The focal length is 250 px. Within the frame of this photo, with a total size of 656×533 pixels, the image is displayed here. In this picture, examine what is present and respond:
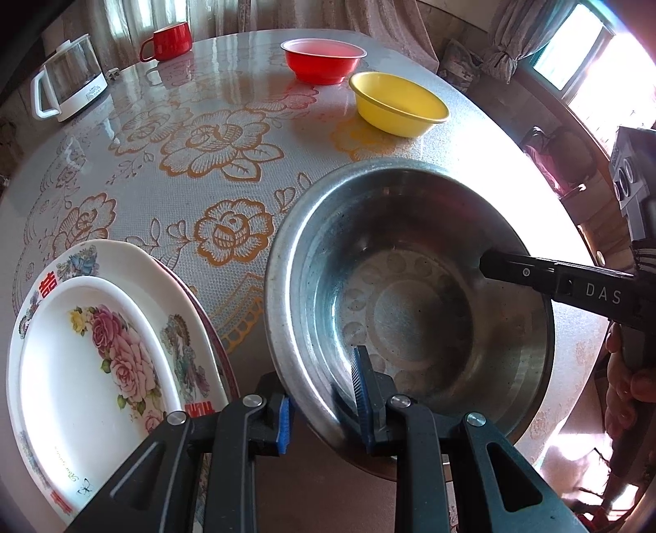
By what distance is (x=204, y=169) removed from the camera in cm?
18.0

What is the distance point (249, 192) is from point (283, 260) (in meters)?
0.11

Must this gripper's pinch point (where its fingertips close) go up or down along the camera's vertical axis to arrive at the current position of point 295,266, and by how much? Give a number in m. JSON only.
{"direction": "up", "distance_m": 0.043}

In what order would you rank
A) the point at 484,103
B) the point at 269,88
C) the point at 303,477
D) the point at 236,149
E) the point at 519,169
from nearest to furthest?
the point at 303,477 < the point at 236,149 < the point at 269,88 < the point at 519,169 < the point at 484,103

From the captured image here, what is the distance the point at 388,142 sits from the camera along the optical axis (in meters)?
0.22

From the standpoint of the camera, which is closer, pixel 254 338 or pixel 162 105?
pixel 254 338

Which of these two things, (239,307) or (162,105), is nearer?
(239,307)

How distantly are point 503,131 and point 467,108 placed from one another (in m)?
0.08

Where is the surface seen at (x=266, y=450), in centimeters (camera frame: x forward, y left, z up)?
(6.4, 1.8, -5.0)

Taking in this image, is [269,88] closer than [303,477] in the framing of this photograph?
No

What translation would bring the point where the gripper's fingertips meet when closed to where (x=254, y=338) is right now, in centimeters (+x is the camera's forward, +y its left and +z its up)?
(0.9, 4.1, 0.5)

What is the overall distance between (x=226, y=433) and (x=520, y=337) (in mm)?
174

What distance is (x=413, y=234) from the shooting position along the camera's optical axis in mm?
164

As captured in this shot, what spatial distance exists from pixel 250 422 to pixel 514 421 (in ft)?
0.46

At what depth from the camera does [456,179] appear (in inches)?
5.44

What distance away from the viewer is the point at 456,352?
150 mm

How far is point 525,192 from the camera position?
24.9cm

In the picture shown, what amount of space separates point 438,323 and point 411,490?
130mm

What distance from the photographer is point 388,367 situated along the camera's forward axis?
143 millimetres

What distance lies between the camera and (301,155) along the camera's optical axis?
19.8 centimetres

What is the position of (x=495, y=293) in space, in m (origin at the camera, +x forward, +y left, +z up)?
(0.149, -0.119, -0.005)

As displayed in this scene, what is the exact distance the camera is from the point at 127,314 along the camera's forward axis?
96 mm

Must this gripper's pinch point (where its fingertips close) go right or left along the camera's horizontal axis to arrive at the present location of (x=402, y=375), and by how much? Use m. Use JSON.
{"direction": "right", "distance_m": 0.047}

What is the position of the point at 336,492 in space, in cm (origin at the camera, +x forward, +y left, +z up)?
(11.2, -0.6, -12.2)

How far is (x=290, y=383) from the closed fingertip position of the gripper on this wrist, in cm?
4.9

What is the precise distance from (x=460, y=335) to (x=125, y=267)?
212mm

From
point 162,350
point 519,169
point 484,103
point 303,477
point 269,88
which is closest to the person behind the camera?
point 162,350
